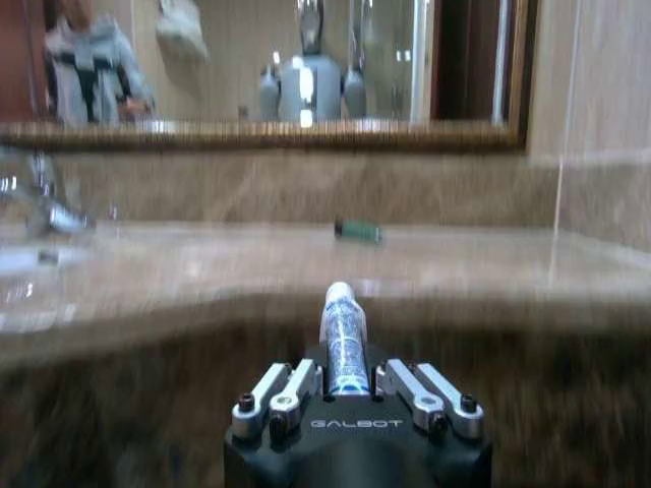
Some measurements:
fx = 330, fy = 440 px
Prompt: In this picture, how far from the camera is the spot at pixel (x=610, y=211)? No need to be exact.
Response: 0.59 m

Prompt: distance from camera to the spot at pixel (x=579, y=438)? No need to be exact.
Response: 0.42 m

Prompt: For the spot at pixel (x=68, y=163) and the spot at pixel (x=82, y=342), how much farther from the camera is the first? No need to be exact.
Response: 0.47 m

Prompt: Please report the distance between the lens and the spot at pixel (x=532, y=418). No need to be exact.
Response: 0.42 m

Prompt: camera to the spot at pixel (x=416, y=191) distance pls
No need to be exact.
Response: 0.75 m

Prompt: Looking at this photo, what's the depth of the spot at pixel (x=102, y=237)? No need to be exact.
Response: 0.67 m

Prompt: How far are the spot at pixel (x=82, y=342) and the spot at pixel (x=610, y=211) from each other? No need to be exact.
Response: 0.80 m

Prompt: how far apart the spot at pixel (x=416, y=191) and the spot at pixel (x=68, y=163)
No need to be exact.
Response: 0.83 m

